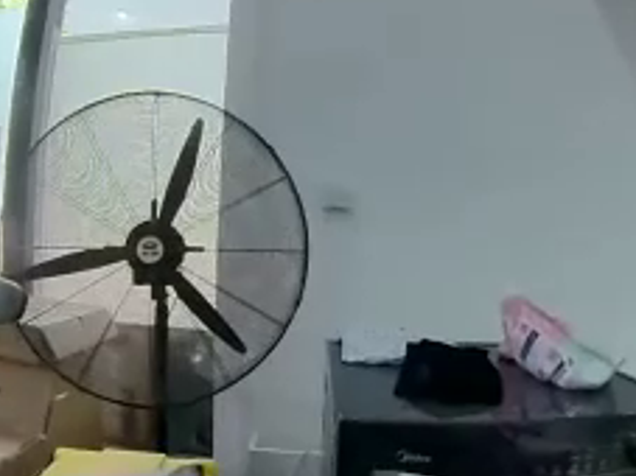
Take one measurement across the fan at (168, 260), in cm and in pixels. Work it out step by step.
Actual size ~ 75.1 cm
Edges: (32, 158), (276, 342)
Size in the image = sqrt((276 - 32)**2 + (342 - 158)**2) = 306 px
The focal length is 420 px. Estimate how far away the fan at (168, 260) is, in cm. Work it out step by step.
Distance = focal length * actual size / size in the image = 420 * 75.1 / 306 = 103.1 cm
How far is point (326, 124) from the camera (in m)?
1.252
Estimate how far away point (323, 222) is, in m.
1.272
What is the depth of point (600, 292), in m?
1.226
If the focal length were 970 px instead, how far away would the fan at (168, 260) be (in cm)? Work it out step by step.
Distance = focal length * actual size / size in the image = 970 * 75.1 / 306 = 238.1 cm
